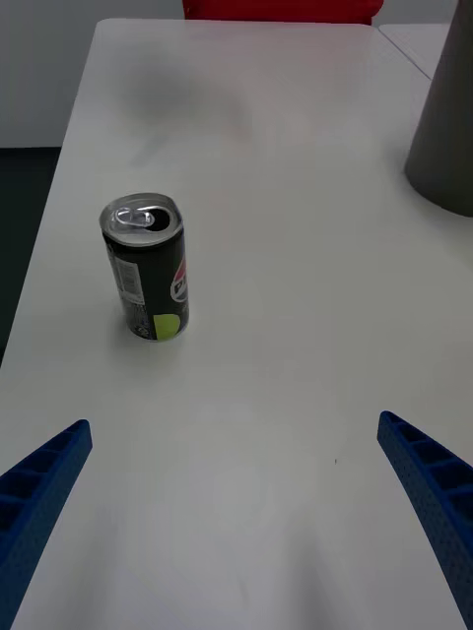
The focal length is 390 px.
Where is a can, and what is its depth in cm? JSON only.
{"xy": [145, 243], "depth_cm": 23.0}
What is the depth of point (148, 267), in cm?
24.2
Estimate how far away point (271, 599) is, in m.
0.207
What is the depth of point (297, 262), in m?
0.373
